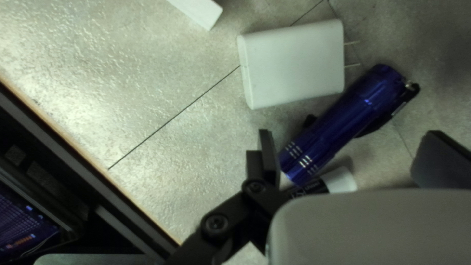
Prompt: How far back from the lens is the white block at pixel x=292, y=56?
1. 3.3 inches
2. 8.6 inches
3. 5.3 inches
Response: 3

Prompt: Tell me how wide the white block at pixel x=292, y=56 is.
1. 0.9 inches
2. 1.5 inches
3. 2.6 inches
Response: 2

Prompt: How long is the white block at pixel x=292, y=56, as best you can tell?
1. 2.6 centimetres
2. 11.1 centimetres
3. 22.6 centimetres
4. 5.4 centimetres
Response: 4

